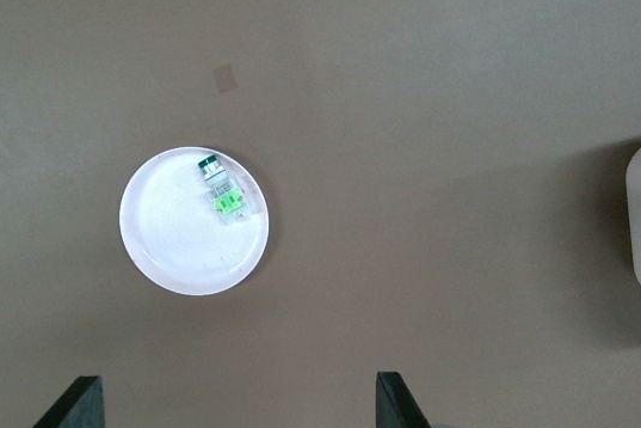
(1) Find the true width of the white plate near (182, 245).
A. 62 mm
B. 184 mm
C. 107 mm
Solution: B.
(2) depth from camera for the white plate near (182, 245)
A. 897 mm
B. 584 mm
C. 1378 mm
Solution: B.
